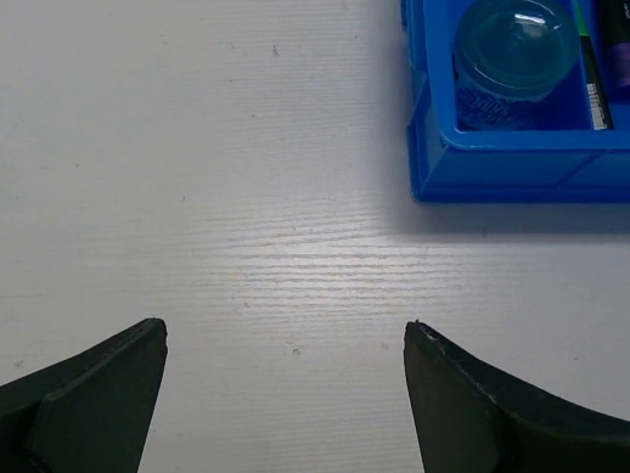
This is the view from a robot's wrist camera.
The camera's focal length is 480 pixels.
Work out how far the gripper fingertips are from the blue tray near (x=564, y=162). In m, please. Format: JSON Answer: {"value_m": 0.196}
